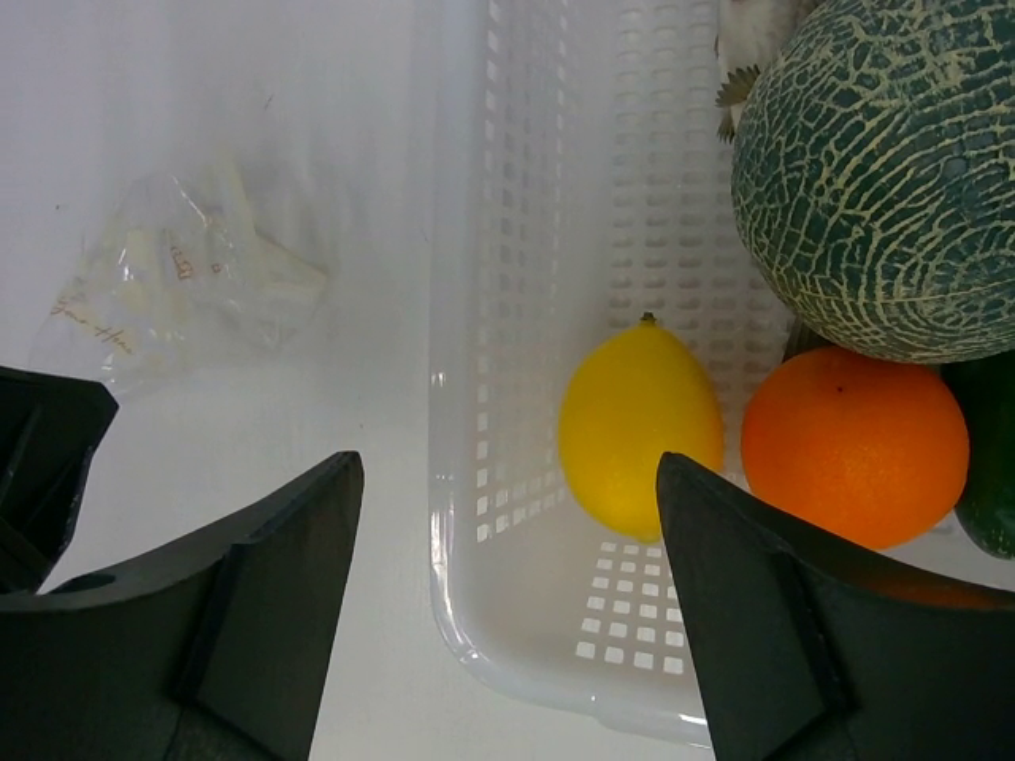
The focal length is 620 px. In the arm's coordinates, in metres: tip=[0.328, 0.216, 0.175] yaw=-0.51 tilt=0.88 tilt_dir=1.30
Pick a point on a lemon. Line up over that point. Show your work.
Lemon: pixel (639, 397)
Where the gripper would land: (581, 430)
Error right in the picture ≈ 0.023 m
Error up in the picture ≈ 0.014 m
Picture right, in the arm's axes = (cos(yaw), sin(yaw)) = (cos(-0.51), sin(-0.51)) = (0.873, -0.488)
Picture up, in the arm's axes = (-sin(yaw), cos(yaw)) = (0.488, 0.873)
Move = error right · picture right + error up · picture up = 0.023 · (0.873, -0.488) + 0.014 · (0.488, 0.873) = (0.027, 0.001) m
Target = tip + move = (0.328, 0.216) + (0.027, 0.001) = (0.355, 0.217) m
Length of the move = √(0.027² + 0.001²) = 0.027 m
Lined up to begin with (within 0.02 m)? 0.027 ≥ 0.02, so no
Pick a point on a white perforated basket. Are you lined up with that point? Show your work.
White perforated basket: pixel (587, 214)
Where the gripper would land: (581, 430)
Error right in the picture ≈ -0.006 m
Error up in the picture ≈ 0.099 m
Picture right, in the arm's axes = (cos(yaw), sin(yaw)) = (cos(-0.51), sin(-0.51)) = (0.873, -0.488)
Picture up, in the arm's axes = (-sin(yaw), cos(yaw)) = (0.488, 0.873)
Move = error right · picture right + error up · picture up = -0.006 · (0.873, -0.488) + 0.099 · (0.488, 0.873) = (0.043, 0.089) m
Target = tip + move = (0.328, 0.216) + (0.043, 0.089) = (0.371, 0.305) m
Length of the move = √(0.043² + 0.089²) = 0.099 m
Lined up (within 0.02 m)? 0.099 ≥ 0.02, so no
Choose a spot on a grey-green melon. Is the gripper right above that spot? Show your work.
Grey-green melon: pixel (876, 146)
Where the gripper would land: (581, 430)
Error right in the picture ≈ 0.086 m
Error up in the picture ≈ 0.078 m
Picture right, in the arm's axes = (cos(yaw), sin(yaw)) = (cos(-0.51), sin(-0.51)) = (0.873, -0.488)
Picture up, in the arm's axes = (-sin(yaw), cos(yaw)) = (0.488, 0.873)
Move = error right · picture right + error up · picture up = 0.086 · (0.873, -0.488) + 0.078 · (0.488, 0.873) = (0.113, 0.026) m
Target = tip + move = (0.328, 0.216) + (0.113, 0.026) = (0.441, 0.242) m
Length of the move = √(0.113² + 0.026²) = 0.116 m
Lined up (within 0.02 m)? 0.116 ≥ 0.02, so no
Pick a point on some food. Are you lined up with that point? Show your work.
Food: pixel (854, 443)
Where the gripper would land: (581, 430)
Error right in the picture ≈ 0.095 m
Error up in the picture ≈ -0.001 m
Picture right, in the arm's axes = (cos(yaw), sin(yaw)) = (cos(-0.51), sin(-0.51)) = (0.873, -0.488)
Picture up, in the arm's axes = (-sin(yaw), cos(yaw)) = (0.488, 0.873)
Move = error right · picture right + error up · picture up = 0.095 · (0.873, -0.488) + (-0.001) · (0.488, 0.873) = (0.082, -0.047) m
Target = tip + move = (0.328, 0.216) + (0.082, -0.047) = (0.410, 0.169) m
Length of the move = √(0.082² + (-0.047)²) = 0.095 m
Lined up (within 0.02 m)? 0.095 ≥ 0.02, so no
